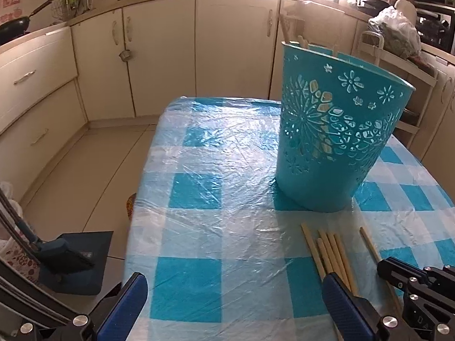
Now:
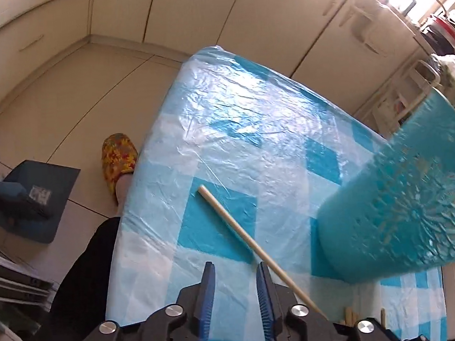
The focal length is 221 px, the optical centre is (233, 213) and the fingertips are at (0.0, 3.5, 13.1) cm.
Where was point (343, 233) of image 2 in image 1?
[285, 169]
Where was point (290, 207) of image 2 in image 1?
[249, 173]
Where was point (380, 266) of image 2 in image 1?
[318, 176]
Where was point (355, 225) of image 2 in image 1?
[286, 157]
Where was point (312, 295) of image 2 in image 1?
[279, 223]
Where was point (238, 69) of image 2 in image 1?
[199, 106]
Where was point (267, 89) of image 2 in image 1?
[223, 111]
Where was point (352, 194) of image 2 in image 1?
[281, 140]
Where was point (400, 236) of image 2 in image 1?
[306, 140]
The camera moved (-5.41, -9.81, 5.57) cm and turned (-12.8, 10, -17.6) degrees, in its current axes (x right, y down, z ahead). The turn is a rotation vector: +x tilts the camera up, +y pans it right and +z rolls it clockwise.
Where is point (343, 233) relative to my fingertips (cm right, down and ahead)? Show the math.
In image 1: (285, 169)
Lens distortion: significant, but it mostly cancels in the depth
With the camera's turn undone = (285, 169) rotated by (12.8, -10, 17.6) degrees = (267, 130)
Shift in y = 130 - 233 = -103 px
Pixels from centre = 130 - 213 = -83 px
Depth = (focal length * move down - pixels from centre * move ahead) / shift = (221 * (-9.81) - (-83) * 5.57) / (-103) = (-2168.01 - (-462.31)) / (-103) = -1705.7 / (-103) = 16.6 cm
Right of the camera ~ 9.1 cm
Down from the camera ~ 1.7 cm
Offset = (right, down, depth) - fingertips = (9.1, 1.7, 16.6) - (0.0, 3.5, 13.1) = (9.1, -1.8, 3.5) cm
Would the fingertips close on that exact spot? no
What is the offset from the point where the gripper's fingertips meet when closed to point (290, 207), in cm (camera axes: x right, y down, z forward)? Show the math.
In image 1: (249, 173)
Lens distortion: small
With the camera's turn undone = (249, 173) rotated by (12.8, -10, 17.6) degrees = (231, 121)
Shift in y = 121 - 207 = -86 px
Pixels from centre = 121 - 213 = -92 px
Depth = (focal length * move down - pixels from centre * move ahead) / shift = (221 * (-9.81) - (-92) * 5.57) / (-86) = (-2168.01 - (-512.44)) / (-86) = -1655.57 / (-86) = 19.3 cm
Right of the camera ~ 5.2 cm
Down from the camera ~ -0.5 cm
Offset = (right, down, depth) - fingertips = (5.2, -0.5, 19.3) - (0.0, 3.5, 13.1) = (5.2, -4.0, 6.2) cm
Would the fingertips close on that exact spot? no
